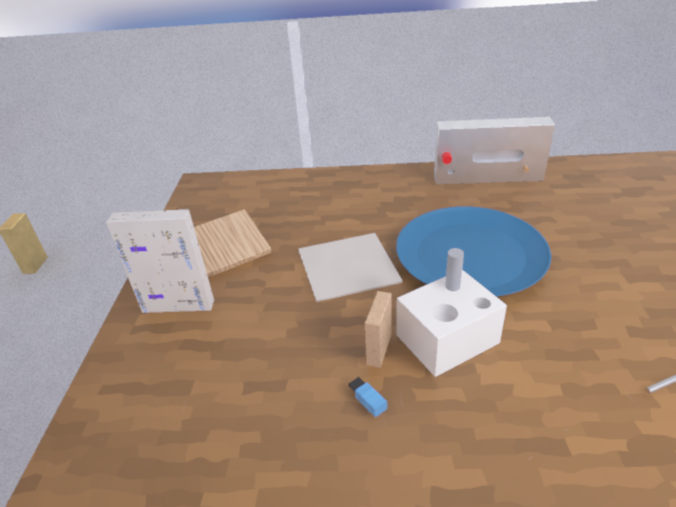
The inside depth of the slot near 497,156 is 0.4 inches.
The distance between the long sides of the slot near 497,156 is 0.8 inches.
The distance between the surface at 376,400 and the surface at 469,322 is 4.6 inches.
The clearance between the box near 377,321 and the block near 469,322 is 0.2 inches.
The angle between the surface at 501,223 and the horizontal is 21 deg.
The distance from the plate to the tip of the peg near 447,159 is 0.5 inches.
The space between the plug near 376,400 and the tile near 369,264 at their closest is 5.2 inches.
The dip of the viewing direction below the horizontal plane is 37 deg.
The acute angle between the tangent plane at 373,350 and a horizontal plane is 90 deg.
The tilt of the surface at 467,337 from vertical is 0 deg.
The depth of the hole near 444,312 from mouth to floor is 0.6 inches.
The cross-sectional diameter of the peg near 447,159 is 0.6 inches.
